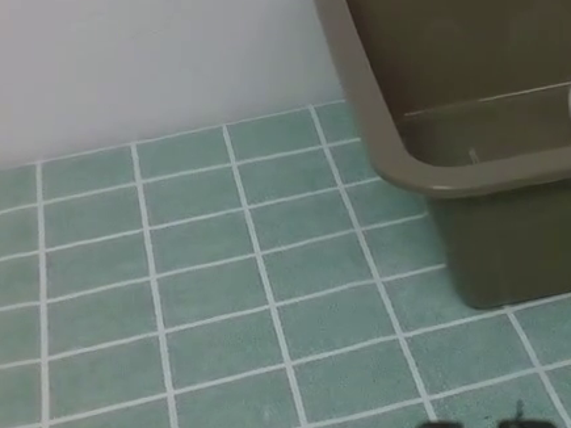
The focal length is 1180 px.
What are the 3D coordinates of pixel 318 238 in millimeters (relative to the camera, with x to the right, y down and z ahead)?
(15, 11, 556)

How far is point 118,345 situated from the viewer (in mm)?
513

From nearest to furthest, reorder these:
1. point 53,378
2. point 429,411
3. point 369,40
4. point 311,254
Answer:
point 429,411 < point 53,378 < point 311,254 < point 369,40

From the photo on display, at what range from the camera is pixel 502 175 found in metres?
0.42

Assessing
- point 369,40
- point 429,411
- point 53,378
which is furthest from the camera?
point 369,40

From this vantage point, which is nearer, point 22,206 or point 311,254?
point 311,254

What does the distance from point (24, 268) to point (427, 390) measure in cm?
20.8

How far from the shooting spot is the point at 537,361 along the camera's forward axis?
46.6cm

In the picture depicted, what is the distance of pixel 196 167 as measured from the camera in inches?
24.43

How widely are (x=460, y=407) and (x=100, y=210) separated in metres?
0.23

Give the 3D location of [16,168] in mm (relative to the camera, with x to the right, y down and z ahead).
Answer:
(-137, -23, 641)

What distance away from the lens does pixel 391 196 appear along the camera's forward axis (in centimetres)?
57.5

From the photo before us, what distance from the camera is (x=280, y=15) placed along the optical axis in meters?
0.63

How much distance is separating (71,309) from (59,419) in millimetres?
69

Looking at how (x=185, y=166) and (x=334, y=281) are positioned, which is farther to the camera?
(x=185, y=166)

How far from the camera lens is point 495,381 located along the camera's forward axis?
0.46 metres

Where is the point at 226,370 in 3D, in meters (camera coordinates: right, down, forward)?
(-0.024, 0.064, 0.491)

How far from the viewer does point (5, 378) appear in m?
0.51

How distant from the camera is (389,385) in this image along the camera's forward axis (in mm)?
469

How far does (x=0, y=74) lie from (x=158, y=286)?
151mm

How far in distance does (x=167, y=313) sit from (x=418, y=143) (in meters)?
0.16

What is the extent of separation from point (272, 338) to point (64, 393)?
8.5 centimetres

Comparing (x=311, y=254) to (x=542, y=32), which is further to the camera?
(x=542, y=32)
